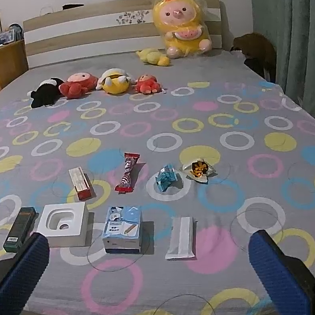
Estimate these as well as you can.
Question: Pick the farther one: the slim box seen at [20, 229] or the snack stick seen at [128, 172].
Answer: The snack stick

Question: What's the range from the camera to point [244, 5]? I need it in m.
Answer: 1.738 m

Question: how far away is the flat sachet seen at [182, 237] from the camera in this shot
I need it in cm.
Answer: 42.8 cm

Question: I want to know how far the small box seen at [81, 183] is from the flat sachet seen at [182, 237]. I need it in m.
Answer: 0.268 m

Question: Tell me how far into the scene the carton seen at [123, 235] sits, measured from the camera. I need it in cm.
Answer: 39.4 cm

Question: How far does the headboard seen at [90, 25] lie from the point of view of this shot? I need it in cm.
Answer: 184.4 cm

